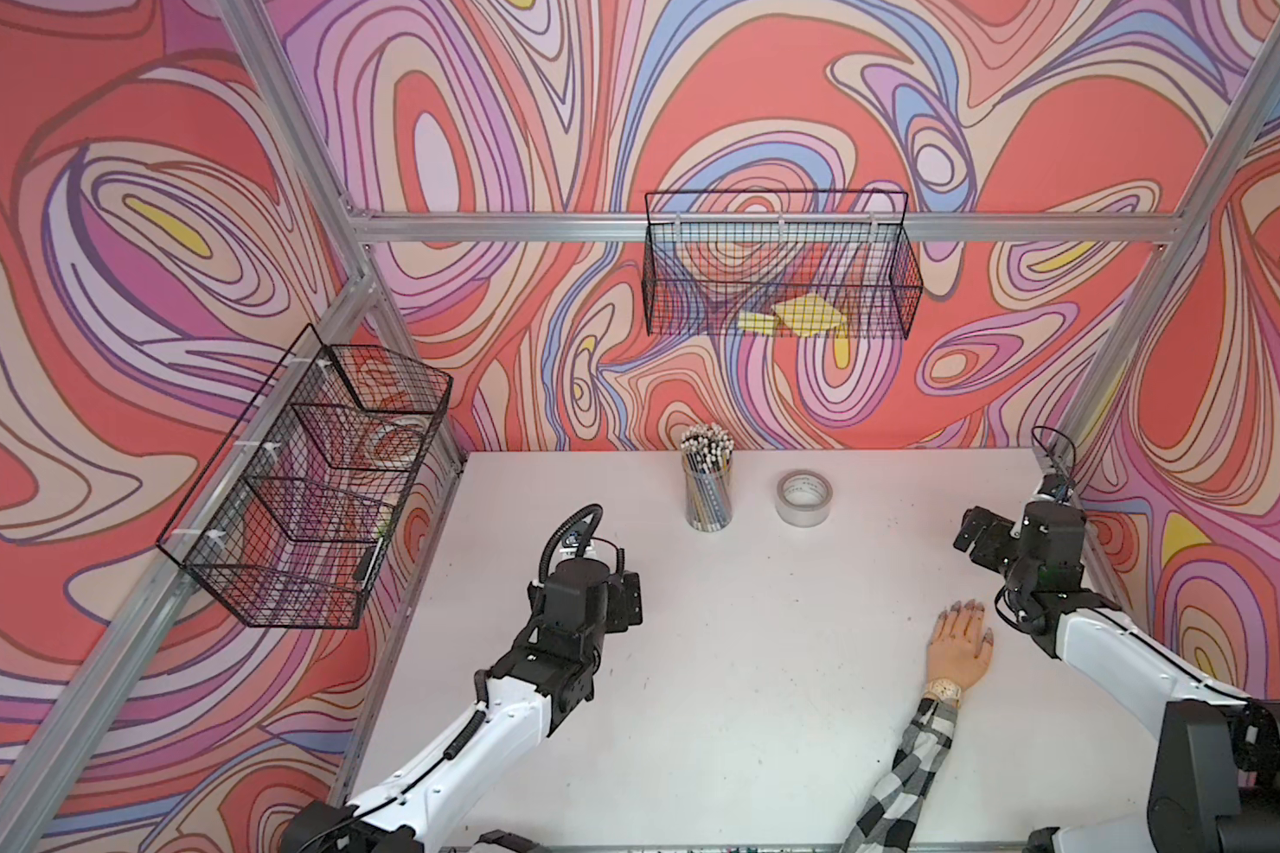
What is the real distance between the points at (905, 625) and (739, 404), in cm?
49.8
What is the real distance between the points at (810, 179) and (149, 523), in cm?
87.0
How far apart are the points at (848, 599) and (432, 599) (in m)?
0.673
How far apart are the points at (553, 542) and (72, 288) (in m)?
0.451
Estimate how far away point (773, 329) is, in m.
0.862
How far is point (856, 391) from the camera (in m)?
1.170
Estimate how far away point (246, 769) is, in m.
0.736
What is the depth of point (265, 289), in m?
0.765
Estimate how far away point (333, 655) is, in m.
0.898
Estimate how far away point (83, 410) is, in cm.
54.5
